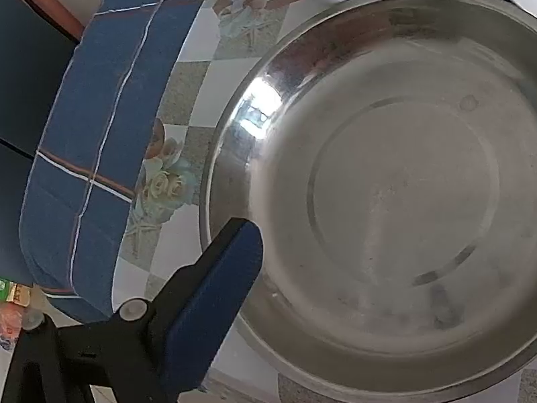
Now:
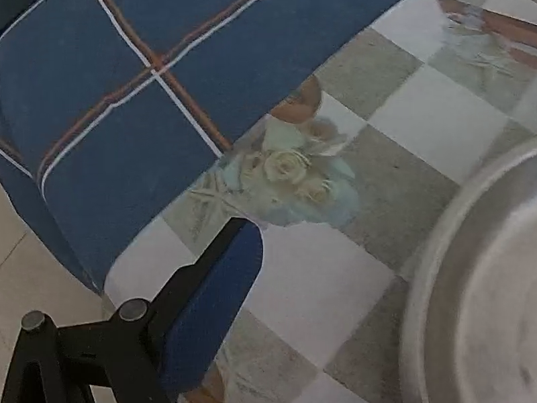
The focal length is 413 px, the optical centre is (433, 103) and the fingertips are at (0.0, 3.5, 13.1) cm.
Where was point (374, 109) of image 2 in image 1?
[190, 114]
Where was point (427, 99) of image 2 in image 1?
[216, 84]
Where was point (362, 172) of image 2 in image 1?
[193, 160]
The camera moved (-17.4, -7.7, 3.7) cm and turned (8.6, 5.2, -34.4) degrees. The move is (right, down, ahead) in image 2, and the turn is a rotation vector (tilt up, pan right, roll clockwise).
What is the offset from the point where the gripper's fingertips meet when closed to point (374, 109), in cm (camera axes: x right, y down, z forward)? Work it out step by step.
Same point in image 1: (190, 114)
Lens distortion: too large to triangulate
Depth by eye: about 24.9 cm
Right of the camera = (x - centre x) * depth / focal length = (374 - 433) * 24.9 / 413 = -3.6 cm
Down from the camera = (y - centre y) * depth / focal length = (109 - 103) * 24.9 / 413 = 0.4 cm
From the fingertips = (right, down, depth) - fingertips = (-3.6, 0.4, 24.9) - (0.0, 3.5, 13.1) = (-3.6, -3.1, 11.8) cm
Between the fingers? no
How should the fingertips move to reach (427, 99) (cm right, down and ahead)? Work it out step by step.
Same point in image 1: (216, 84)
Lens distortion: too large to triangulate
Depth by eye: about 26.1 cm
Right of the camera = (x - centre x) * depth / focal length = (427 - 433) * 26.1 / 413 = -0.4 cm
Down from the camera = (y - centre y) * depth / focal length = (99 - 103) * 26.1 / 413 = -0.3 cm
From the fingertips = (right, down, depth) - fingertips = (-0.4, -0.3, 26.1) - (0.0, 3.5, 13.1) = (-0.4, -3.8, 13.0) cm
Between the fingers? no
